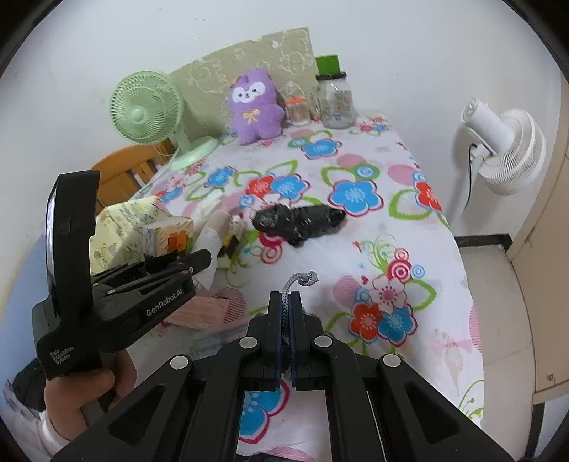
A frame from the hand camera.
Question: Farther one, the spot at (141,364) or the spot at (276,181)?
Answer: the spot at (276,181)

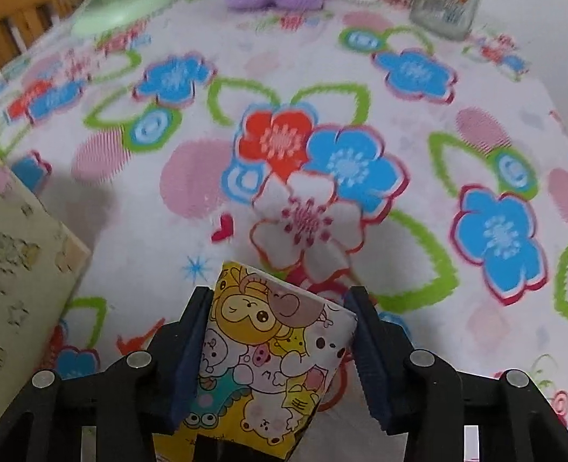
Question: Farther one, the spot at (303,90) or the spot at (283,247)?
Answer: the spot at (303,90)

